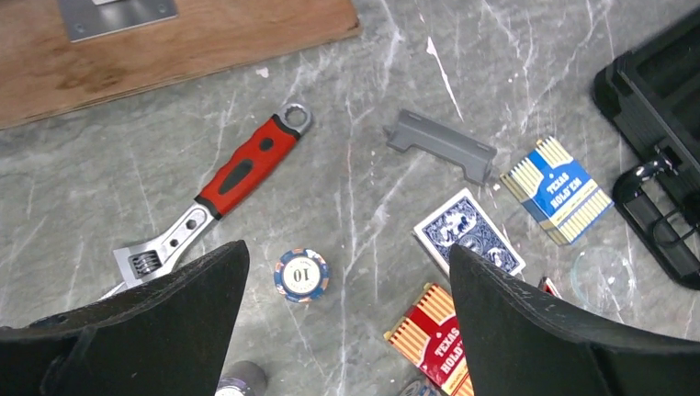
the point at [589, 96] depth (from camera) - 43 cm
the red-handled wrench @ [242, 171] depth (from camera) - 36 cm
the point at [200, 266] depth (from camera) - 11 cm
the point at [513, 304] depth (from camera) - 9 cm
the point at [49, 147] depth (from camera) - 37 cm
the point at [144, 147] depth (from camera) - 37 cm
